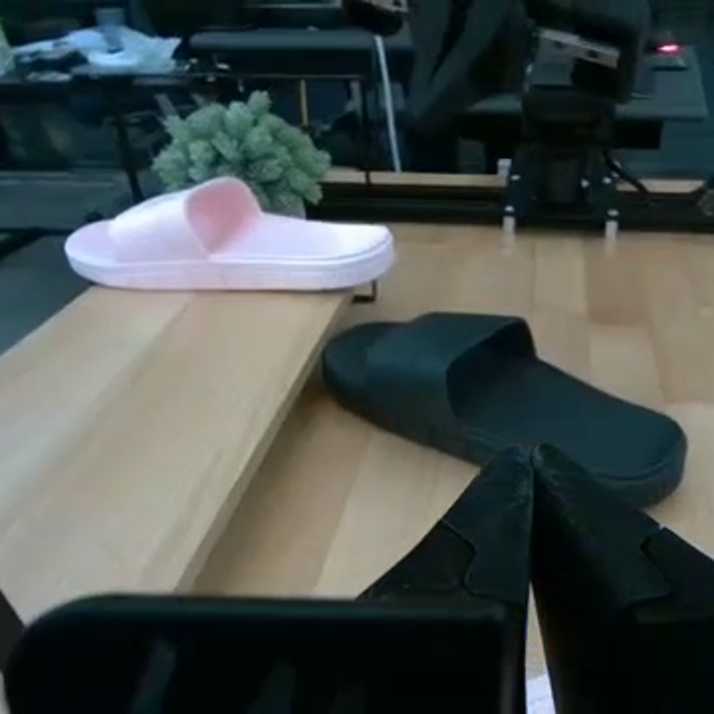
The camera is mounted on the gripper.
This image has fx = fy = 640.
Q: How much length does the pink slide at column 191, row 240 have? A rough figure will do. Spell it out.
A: Twenty-five centimetres.
